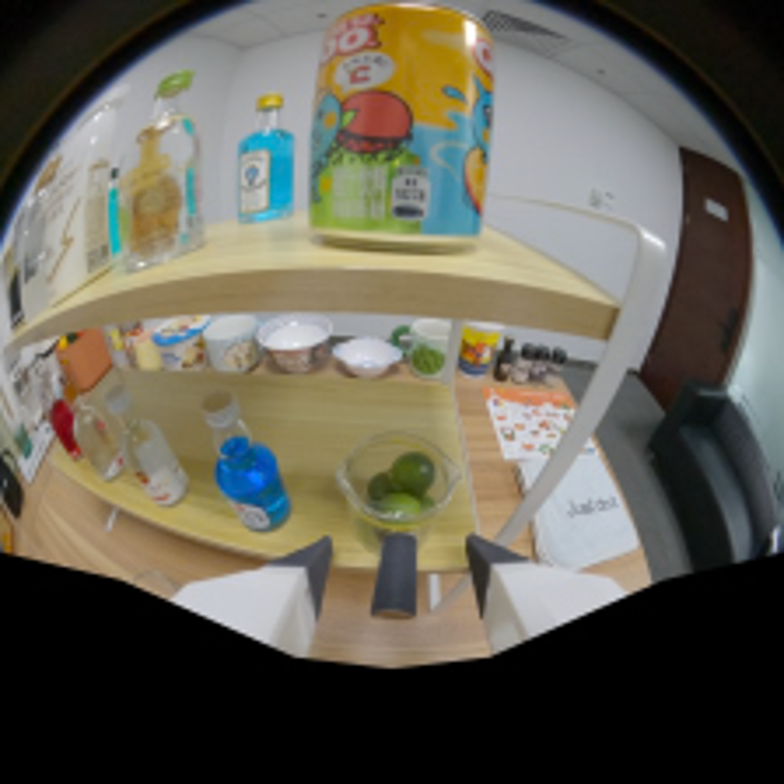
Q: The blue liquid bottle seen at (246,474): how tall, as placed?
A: 0.098 metres
